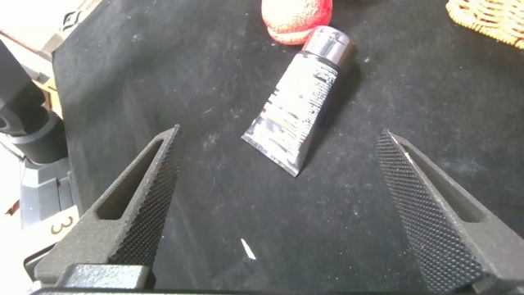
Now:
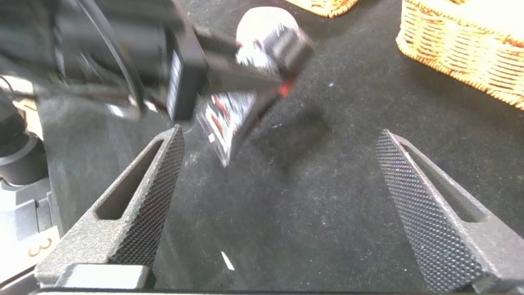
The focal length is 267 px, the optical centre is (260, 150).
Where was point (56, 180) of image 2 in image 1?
[75, 160]
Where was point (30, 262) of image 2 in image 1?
[53, 239]
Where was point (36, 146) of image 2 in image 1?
[56, 125]
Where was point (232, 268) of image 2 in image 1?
[254, 257]
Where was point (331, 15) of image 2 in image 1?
out of view
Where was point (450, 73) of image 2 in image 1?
[516, 43]
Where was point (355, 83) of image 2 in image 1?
[395, 57]
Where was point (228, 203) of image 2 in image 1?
[249, 188]
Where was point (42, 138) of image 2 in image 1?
[61, 117]
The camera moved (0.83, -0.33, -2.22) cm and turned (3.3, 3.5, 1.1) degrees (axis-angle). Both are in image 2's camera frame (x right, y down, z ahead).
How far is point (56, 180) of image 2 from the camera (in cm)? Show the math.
Same point in image 1: (75, 160)
Lens distortion: small
With the camera's turn undone = (75, 160) rotated by (-3.3, -3.5, -1.1) degrees = (49, 180)
Parallax in x = 49 - 56 = -7 px, too small to triangulate
Estimated depth: about 42.5 cm
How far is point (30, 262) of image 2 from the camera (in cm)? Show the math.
Same point in image 1: (53, 239)
Lens distortion: small
With the camera's turn undone = (53, 239) rotated by (-3.3, -3.5, -1.1) degrees = (22, 266)
Parallax in x = 22 - 30 = -8 px, too small to triangulate
Estimated depth: about 39.6 cm
